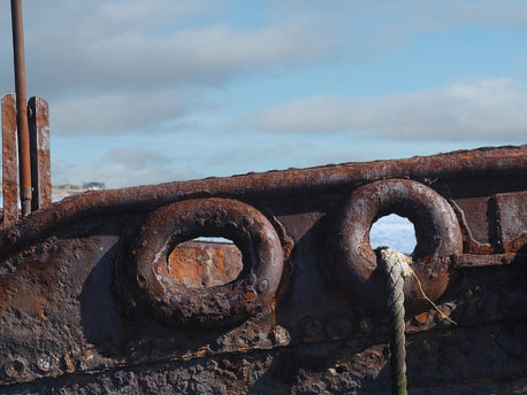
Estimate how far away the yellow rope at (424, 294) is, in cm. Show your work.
Endpoints: (408, 266), (456, 325)
Physical size: about 41.6 cm
Size in pixels = sqrt((456 - 408)^2 + (325 - 266)^2) = 76 px
Focal length: about 830 px
Distance from the camera = focal length * physical size / size in pixels = 830 * 41.6 / 76 = 454.3 cm
